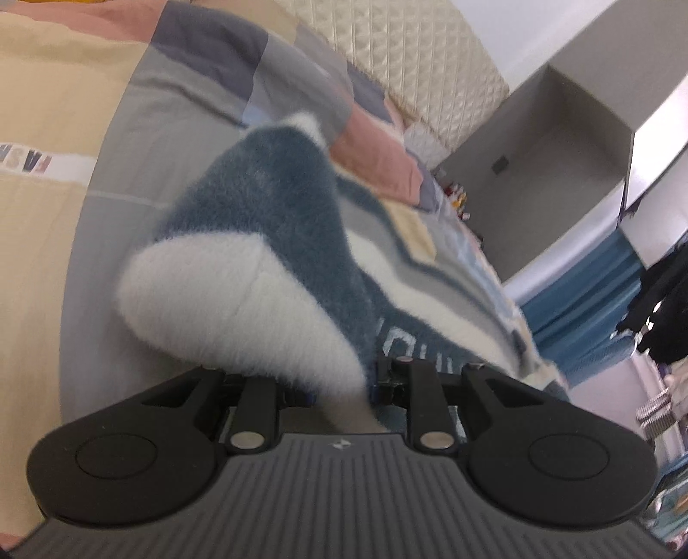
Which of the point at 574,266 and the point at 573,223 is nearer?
the point at 573,223

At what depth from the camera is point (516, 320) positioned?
0.70 meters

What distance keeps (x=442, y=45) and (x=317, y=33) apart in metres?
0.40

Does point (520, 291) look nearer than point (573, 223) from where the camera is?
No

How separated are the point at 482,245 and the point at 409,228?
974mm

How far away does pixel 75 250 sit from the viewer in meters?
0.13

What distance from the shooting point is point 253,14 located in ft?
1.45

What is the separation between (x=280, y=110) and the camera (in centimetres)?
41.8

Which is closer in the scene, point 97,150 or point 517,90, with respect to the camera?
point 97,150

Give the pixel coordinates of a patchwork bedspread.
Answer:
[65, 129]

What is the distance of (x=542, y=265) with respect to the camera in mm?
1300

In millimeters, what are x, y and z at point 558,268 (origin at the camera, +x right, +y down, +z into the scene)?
(1137, -7, 1455)

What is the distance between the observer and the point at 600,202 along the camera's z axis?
3.332 feet

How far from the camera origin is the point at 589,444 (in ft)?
0.15

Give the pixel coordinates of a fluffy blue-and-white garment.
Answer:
(275,241)

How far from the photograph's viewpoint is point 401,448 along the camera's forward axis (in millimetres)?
58

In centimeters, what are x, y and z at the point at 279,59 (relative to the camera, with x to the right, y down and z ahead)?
(-9.2, -29.9, 38.5)

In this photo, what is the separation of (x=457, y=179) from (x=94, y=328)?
1.37 metres

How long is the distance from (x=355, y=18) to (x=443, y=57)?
1.036 ft
